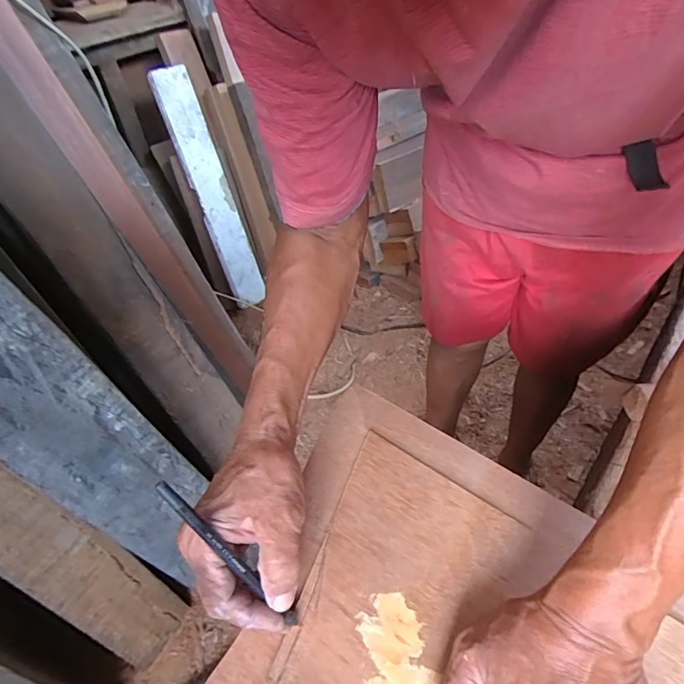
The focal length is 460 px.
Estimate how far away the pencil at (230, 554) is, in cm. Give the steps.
Opposite edges: (156, 483), (296, 624)
Actual span parallel to the image plane ≈ 12.9 cm
Apparent span = sqrt((296 - 156)^2 + (624 - 483)^2) = 199 px
Distance from the camera = focal length * actual span / apparent span = 460 * 12.9 / 199 = 29.8 cm
